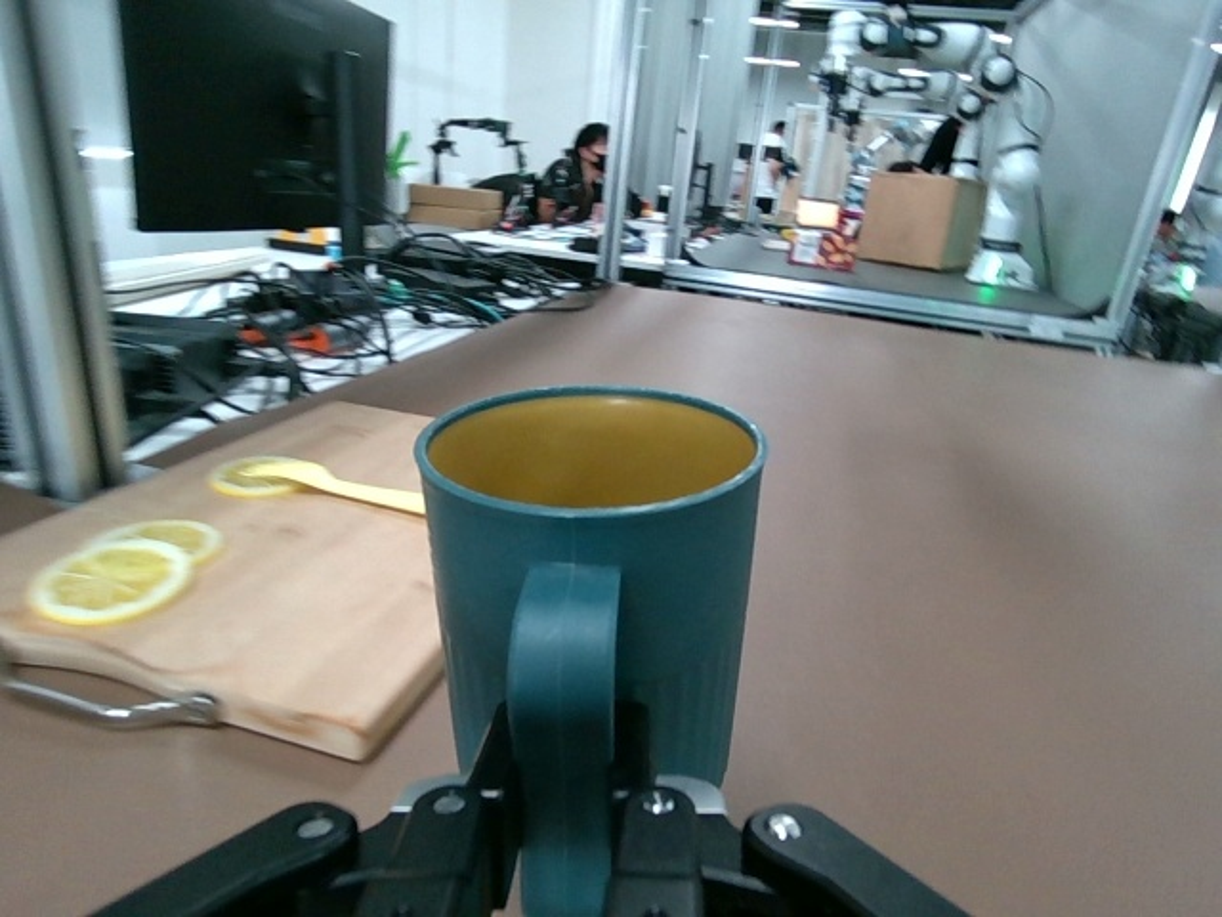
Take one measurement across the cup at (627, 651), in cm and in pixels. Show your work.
Physical size ≈ 6.6 cm
Opposite edges: (445, 651), (739, 651)
Size in the image = 739 - 445 = 294 px
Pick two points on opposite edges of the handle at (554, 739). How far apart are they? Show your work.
Physical size ≈ 1.7 cm
Opposite edges: (512, 738), (613, 742)
Size in the image = √((613 - 512)² + (742 - 738)²) = 101 px
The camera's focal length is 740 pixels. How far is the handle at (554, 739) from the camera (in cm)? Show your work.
Depth = focal length × physical size / size in the image = 740 × 1.7 / 101 = 12.5 cm
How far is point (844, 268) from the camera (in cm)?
226.0
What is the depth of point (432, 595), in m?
0.352
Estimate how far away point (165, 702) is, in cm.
27.7
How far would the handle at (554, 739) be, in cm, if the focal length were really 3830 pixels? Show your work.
Depth = focal length × physical size / size in the image = 3830 × 1.7 / 101 = 64.5 cm
